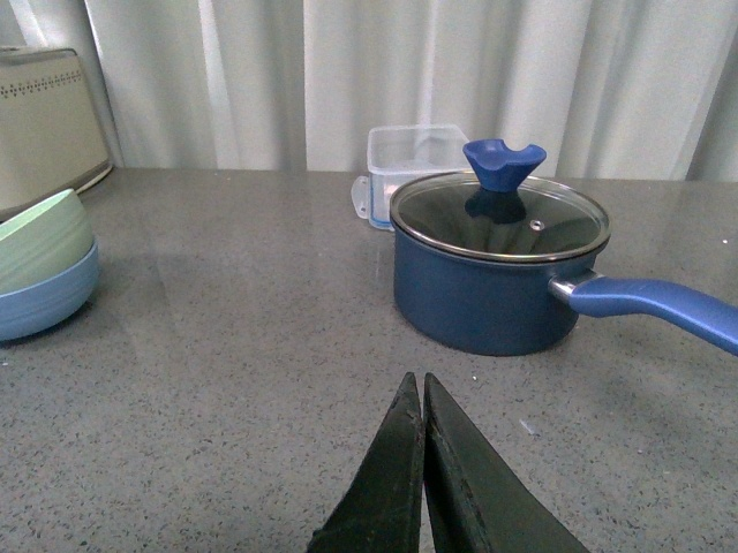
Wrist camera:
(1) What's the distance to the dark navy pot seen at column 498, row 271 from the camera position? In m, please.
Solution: roughly 0.289 m
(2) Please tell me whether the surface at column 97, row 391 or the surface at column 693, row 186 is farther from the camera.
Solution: the surface at column 693, row 186
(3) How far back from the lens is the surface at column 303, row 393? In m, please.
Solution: roughly 0.304 m
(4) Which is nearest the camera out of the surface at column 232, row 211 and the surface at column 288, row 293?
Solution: the surface at column 288, row 293
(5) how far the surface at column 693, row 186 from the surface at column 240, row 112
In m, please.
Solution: roughly 0.665 m
